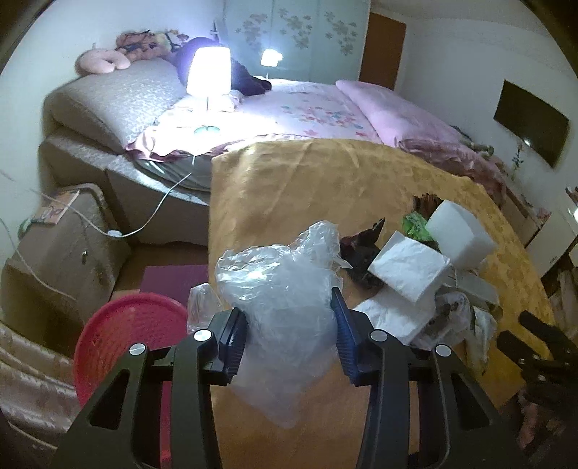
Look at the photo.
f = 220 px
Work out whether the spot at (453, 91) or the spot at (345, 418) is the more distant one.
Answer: the spot at (453, 91)
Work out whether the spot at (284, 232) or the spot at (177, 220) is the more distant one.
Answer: the spot at (177, 220)
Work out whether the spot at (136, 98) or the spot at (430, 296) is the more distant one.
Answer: the spot at (136, 98)
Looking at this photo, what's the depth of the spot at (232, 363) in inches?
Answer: 2.9in
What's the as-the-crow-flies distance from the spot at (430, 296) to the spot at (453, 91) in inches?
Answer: 130.5in
